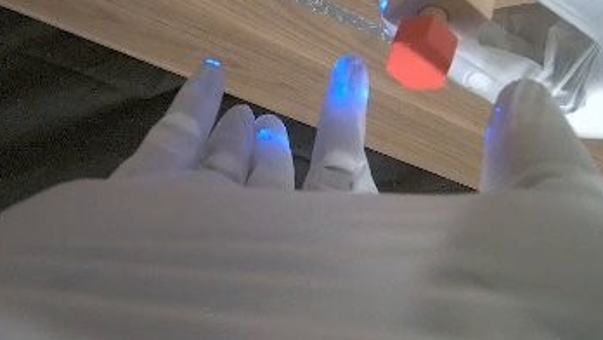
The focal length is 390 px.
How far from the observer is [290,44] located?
1.459 feet

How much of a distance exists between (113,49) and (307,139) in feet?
1.017

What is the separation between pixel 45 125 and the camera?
0.513 metres

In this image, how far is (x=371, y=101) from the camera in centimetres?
51.9

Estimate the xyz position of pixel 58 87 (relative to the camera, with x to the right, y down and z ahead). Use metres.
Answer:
(-0.331, -0.104, 0.523)

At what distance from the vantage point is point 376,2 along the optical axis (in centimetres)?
35.9

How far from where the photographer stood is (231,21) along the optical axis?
43.0cm

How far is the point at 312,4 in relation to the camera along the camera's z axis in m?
0.380

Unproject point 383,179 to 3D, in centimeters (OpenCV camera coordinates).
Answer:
(14.1, 1.4, 66.7)

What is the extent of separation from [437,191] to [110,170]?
20.93 inches

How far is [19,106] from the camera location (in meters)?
0.505

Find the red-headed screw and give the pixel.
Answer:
(421, 51)

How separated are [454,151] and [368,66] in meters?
0.231

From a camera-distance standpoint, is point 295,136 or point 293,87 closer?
point 293,87

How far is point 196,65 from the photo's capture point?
1.748 ft

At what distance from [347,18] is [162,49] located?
26.7cm

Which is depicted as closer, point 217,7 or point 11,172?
point 217,7
